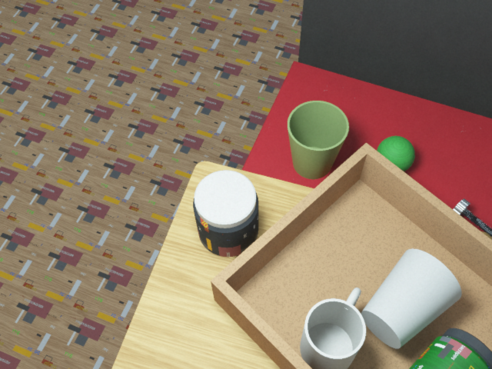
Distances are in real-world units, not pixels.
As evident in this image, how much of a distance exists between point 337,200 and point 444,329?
23.3 centimetres

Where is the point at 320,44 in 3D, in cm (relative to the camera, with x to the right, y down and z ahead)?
(13.5, -25.2, 105.0)

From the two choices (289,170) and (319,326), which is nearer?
(319,326)

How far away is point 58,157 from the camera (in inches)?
80.36

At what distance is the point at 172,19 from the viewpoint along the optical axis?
7.754ft

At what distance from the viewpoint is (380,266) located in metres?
0.819

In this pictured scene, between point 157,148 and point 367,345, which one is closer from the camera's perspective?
point 367,345

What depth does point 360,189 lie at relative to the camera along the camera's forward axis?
0.882m

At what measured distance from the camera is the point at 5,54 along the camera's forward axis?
2284mm

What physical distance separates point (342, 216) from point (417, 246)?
4.49 inches

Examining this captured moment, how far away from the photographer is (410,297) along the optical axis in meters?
0.712

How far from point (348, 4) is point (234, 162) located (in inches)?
43.58

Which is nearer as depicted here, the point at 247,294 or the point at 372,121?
the point at 247,294

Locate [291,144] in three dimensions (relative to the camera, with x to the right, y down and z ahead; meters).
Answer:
(0.066, -0.057, 0.838)

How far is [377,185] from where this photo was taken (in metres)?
0.863

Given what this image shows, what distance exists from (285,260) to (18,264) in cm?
128.6

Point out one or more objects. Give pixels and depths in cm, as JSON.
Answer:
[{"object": "ball", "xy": [397, 151], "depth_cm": 85.4}, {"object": "mug", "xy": [333, 333], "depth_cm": 77.0}]

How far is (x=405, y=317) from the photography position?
2.315 feet
